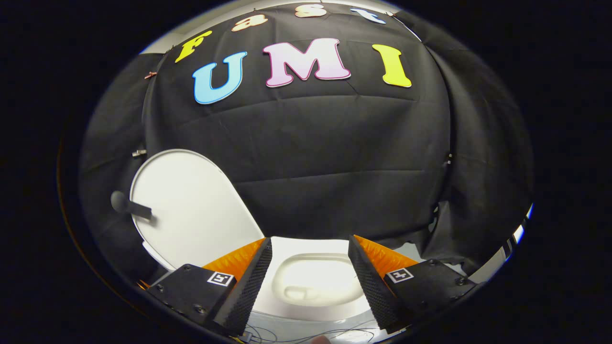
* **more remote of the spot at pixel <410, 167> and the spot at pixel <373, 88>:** spot at pixel <410, 167>
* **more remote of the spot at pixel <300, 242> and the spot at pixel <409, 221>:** spot at pixel <409, 221>
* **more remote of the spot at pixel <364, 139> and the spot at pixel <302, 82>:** spot at pixel <364, 139>
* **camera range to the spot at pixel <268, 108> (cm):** 59.3
